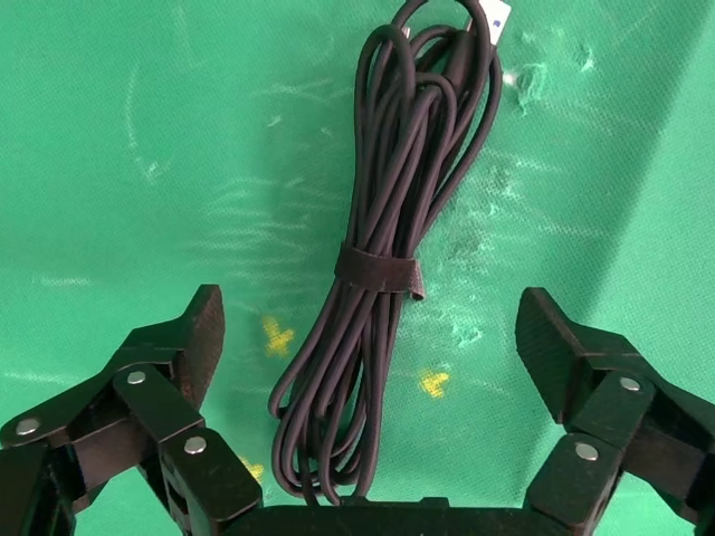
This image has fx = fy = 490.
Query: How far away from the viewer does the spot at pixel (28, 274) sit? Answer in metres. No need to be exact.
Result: 0.18 meters or so.
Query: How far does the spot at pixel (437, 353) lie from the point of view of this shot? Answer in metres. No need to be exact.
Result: Its depth is about 0.18 meters.
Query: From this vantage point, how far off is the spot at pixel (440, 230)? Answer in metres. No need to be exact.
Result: Somewhere near 0.17 meters.
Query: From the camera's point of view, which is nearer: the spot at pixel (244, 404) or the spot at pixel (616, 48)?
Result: The spot at pixel (616, 48), it seems.
